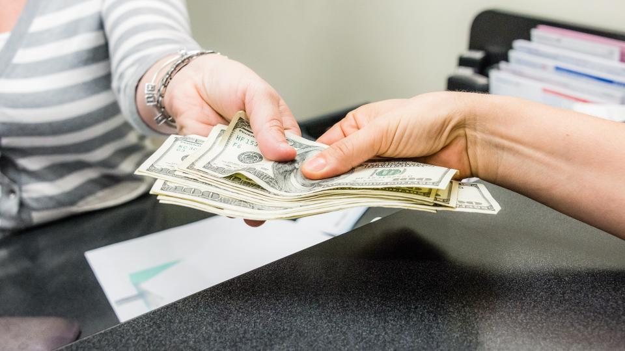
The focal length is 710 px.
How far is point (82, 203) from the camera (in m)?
0.469
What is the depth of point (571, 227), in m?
0.298
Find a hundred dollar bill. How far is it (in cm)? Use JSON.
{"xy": [239, 182], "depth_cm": 33.2}
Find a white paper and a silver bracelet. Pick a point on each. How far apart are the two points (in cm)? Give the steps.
White paper: pixel (192, 259), depth ≈ 38.4 cm
Silver bracelet: pixel (165, 82), depth ≈ 42.4 cm
Offset across the image ≈ 10.4 cm
Depth offset = 42.4 − 38.4 = 4.0 cm
Straight-line distance = √(offset across the image² + depth offset²) = √(10.4² + 4.0²) = 11.1 cm
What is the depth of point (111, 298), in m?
0.361
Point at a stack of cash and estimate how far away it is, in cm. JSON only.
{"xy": [287, 189], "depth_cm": 32.6}
